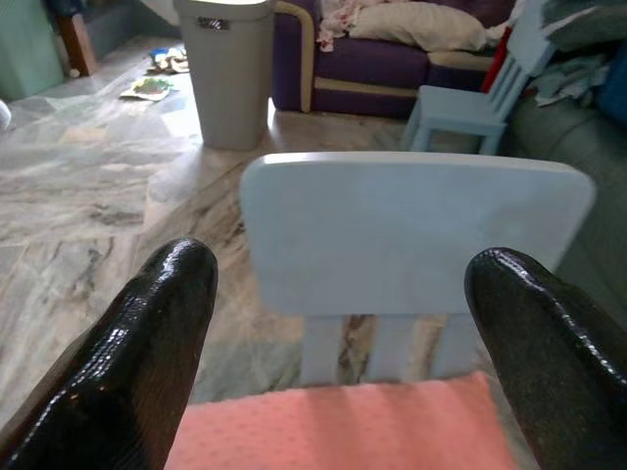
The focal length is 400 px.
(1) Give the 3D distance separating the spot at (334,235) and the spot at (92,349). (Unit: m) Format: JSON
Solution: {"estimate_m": 0.345}
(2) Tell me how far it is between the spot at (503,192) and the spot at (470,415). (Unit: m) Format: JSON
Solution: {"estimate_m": 0.267}
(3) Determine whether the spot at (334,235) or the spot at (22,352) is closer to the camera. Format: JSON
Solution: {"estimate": "spot at (334,235)"}
